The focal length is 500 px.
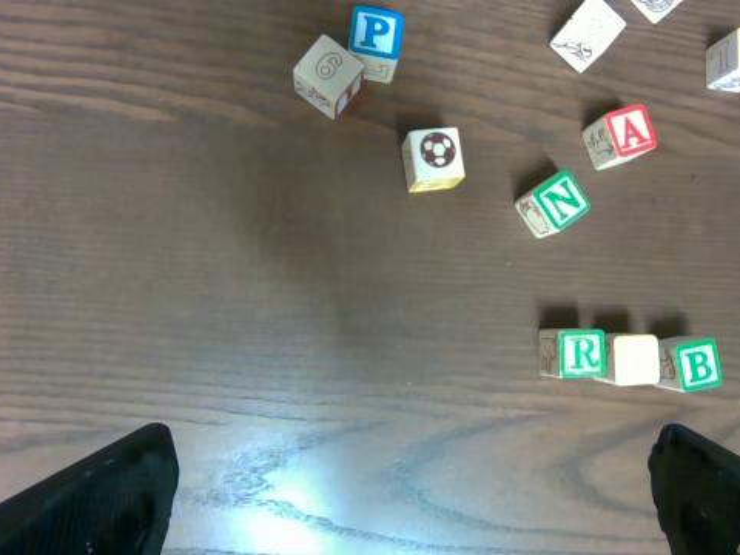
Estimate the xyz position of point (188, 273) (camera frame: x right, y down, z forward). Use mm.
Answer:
(-107, -2, 305)

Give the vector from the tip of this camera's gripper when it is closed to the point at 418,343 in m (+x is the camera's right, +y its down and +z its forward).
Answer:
(0.024, 0.007, 0.220)

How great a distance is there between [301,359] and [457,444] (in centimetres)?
11.1

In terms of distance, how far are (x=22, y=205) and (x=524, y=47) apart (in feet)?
1.078

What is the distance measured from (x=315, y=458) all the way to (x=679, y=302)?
26.6cm

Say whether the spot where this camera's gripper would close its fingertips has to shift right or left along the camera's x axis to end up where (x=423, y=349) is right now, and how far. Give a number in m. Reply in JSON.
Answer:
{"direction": "right", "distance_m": 0.027}

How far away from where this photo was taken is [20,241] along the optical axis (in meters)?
0.298

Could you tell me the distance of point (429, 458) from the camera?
1.017ft

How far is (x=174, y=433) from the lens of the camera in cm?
29.8

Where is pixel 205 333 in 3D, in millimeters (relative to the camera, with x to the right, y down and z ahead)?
(-96, 33, 304)

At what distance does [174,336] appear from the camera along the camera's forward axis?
0.302m

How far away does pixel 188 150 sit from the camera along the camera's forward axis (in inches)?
12.23

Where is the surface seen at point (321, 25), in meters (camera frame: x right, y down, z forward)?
(-0.031, -0.162, 0.324)

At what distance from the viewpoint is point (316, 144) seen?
1.043ft

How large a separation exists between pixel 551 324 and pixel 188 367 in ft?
0.747

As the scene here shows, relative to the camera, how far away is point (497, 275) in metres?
0.322

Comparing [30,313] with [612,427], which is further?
[612,427]

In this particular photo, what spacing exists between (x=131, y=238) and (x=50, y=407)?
0.105 metres

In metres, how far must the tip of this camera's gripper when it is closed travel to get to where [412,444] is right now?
0.227

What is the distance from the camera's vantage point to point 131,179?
306 mm

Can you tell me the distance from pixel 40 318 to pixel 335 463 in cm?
18.8

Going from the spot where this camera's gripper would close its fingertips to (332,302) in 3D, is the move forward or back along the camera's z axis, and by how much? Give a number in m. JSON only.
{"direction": "forward", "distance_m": 0.217}

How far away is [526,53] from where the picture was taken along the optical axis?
13.20 inches

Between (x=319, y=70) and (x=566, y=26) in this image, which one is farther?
(x=566, y=26)
